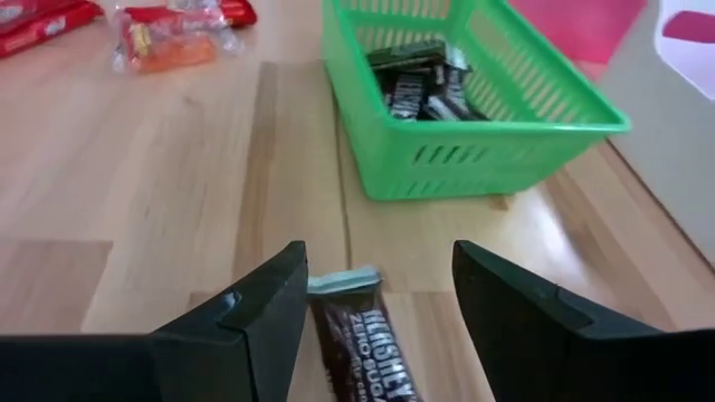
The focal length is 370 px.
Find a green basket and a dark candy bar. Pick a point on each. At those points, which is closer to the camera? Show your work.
Green basket: pixel (426, 160), depth ≈ 14.1 cm
Dark candy bar: pixel (363, 361), depth ≈ 11.5 cm
Comparison: 11.5 < 14.1
Closer to the camera: dark candy bar
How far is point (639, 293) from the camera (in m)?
0.168
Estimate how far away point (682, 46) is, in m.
0.257
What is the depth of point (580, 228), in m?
0.188
